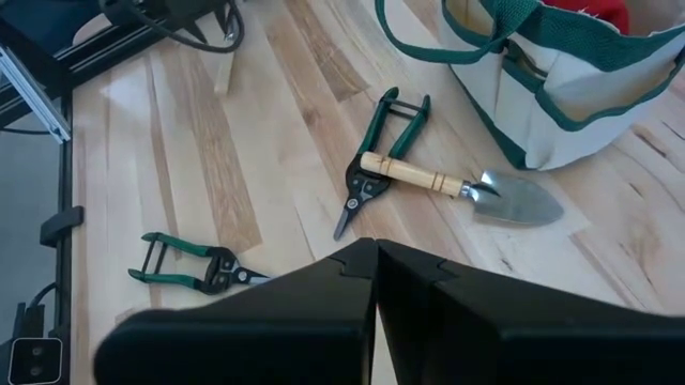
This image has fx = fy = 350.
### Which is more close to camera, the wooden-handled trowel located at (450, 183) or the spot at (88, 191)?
wooden-handled trowel located at (450, 183)

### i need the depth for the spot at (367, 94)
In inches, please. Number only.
15.2

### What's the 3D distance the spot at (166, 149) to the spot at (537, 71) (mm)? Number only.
411

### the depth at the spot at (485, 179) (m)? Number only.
0.309

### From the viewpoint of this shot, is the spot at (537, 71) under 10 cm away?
No.

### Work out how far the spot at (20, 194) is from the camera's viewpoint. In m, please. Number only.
0.479

